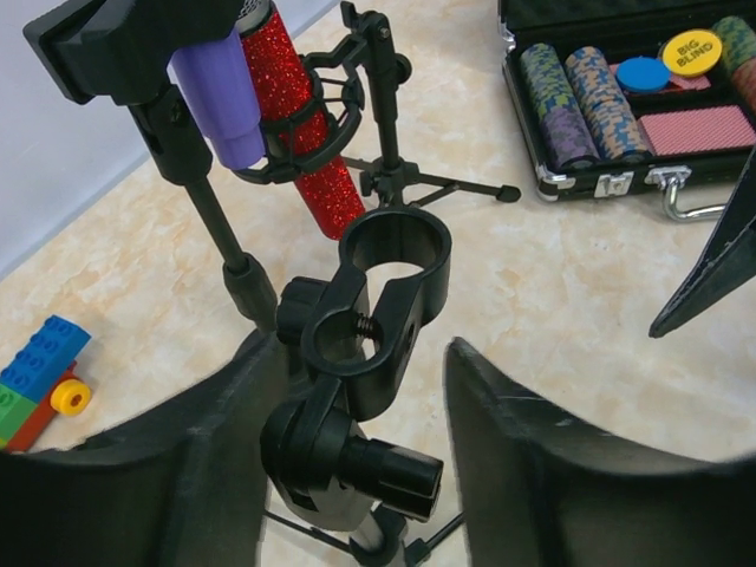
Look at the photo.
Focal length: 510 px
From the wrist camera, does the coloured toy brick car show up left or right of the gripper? left
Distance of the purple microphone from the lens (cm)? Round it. 21
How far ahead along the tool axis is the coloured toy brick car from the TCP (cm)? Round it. 11
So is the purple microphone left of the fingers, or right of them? left
